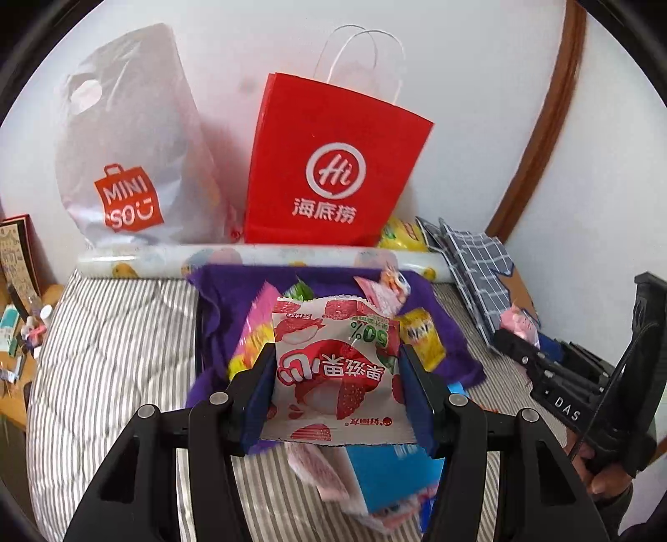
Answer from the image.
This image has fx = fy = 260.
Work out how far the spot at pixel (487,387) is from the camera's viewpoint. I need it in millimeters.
about 322 mm
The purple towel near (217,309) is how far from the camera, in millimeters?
about 258 mm
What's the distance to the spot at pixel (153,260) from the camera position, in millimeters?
about 263 mm
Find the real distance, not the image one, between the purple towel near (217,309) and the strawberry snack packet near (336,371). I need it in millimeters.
about 211 mm
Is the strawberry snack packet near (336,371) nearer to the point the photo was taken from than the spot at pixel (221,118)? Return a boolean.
true
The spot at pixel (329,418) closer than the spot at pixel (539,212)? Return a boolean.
true
